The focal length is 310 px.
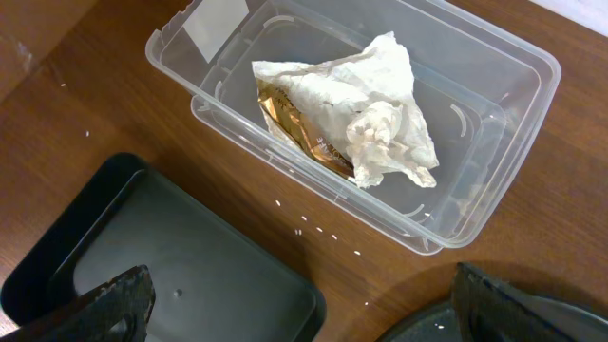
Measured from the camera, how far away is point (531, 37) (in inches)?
14.77

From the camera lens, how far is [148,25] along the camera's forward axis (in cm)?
40.7

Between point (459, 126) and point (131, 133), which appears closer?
point (459, 126)

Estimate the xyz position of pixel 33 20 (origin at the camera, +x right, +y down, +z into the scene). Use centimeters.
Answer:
(-32.9, -18.4, 37.2)

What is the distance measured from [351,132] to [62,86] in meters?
0.373

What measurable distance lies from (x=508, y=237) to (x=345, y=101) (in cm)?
22.7

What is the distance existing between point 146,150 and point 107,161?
0.167ft

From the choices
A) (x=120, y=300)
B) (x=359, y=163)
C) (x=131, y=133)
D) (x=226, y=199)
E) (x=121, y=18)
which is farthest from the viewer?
(x=121, y=18)

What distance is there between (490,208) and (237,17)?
33.0 centimetres

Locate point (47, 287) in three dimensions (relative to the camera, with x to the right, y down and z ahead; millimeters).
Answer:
(-276, 124, 328)

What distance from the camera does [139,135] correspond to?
0.370 meters

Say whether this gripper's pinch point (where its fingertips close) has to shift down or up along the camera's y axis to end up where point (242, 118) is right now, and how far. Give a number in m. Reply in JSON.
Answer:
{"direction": "up", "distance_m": 0.079}

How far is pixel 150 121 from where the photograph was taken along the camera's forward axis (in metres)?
0.373

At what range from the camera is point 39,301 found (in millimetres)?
319

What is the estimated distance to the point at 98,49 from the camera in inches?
15.84

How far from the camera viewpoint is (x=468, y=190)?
0.329 m

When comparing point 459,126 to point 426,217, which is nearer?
point 426,217

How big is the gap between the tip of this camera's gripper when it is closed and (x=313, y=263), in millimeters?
238

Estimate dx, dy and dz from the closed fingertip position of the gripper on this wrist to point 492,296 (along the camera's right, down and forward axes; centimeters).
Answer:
(4.7, -0.3, -2.0)

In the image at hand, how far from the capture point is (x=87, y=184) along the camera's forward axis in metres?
0.316

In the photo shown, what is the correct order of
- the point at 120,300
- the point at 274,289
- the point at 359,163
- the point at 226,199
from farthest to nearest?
1. the point at 226,199
2. the point at 274,289
3. the point at 359,163
4. the point at 120,300

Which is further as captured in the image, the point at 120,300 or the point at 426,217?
the point at 426,217

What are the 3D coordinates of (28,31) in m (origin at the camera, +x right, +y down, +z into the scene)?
(-0.336, -0.170, 0.372)

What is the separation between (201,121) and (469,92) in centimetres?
31.2

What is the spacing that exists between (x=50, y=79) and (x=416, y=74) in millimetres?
463

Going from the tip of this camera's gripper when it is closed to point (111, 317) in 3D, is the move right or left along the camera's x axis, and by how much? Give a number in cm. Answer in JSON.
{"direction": "left", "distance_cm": 4.7}

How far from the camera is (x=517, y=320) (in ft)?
0.220
